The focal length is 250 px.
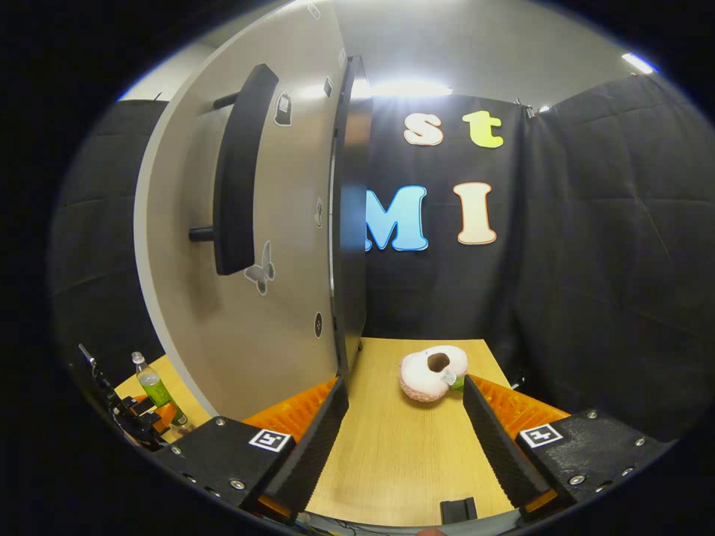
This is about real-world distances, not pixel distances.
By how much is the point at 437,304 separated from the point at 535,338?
0.430 m

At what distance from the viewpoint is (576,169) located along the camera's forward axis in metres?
0.502

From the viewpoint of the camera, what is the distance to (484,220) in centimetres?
83.6

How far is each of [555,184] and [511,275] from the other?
1.545 ft

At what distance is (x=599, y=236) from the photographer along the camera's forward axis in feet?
1.438

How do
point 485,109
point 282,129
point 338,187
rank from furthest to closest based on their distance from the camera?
point 485,109 → point 338,187 → point 282,129

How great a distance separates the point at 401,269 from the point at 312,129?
729 millimetres

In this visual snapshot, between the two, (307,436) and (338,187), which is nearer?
(307,436)

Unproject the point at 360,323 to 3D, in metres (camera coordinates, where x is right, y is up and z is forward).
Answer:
(0.004, -0.171, 0.632)

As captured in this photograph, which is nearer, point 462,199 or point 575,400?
point 575,400

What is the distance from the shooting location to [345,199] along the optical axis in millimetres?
434

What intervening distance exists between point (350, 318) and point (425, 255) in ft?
1.709

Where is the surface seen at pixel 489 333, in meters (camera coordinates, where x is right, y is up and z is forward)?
(0.549, -0.317, 0.854)

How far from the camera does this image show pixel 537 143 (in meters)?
0.683

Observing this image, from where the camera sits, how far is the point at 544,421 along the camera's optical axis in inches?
2.33

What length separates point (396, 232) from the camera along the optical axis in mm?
920

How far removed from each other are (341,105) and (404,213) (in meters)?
0.611

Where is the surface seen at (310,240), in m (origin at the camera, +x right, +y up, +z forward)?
(-0.067, 0.043, 0.327)

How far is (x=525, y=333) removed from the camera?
0.712m

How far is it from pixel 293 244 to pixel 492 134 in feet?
3.642

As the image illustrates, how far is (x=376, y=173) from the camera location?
93.1 centimetres

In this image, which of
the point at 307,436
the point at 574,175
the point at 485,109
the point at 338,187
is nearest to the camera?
the point at 307,436

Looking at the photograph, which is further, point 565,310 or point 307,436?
point 565,310
